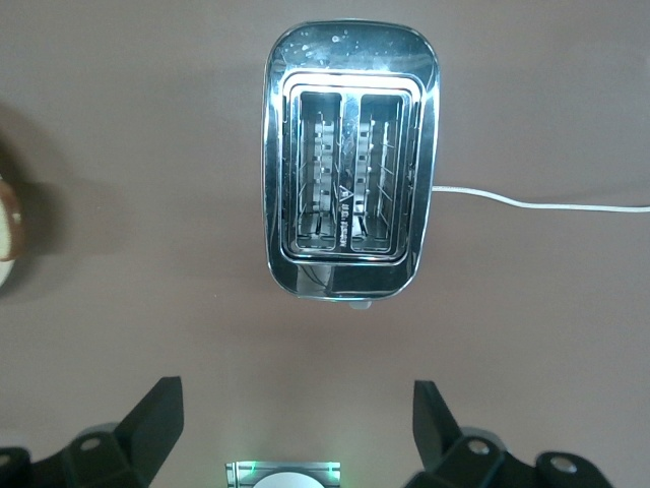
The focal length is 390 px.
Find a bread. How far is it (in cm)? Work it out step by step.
Position in the image: (12, 233)
Opposite edges: (12, 189), (12, 259)
Size in the image = 259 - 189 = 70 px
Real size ≈ 9.3 cm
Depth = focal length × real size / size in the image = 390 × 9.3 / 70 = 51.8 cm
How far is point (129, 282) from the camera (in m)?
0.574
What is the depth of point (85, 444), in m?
0.109
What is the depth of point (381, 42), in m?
0.321
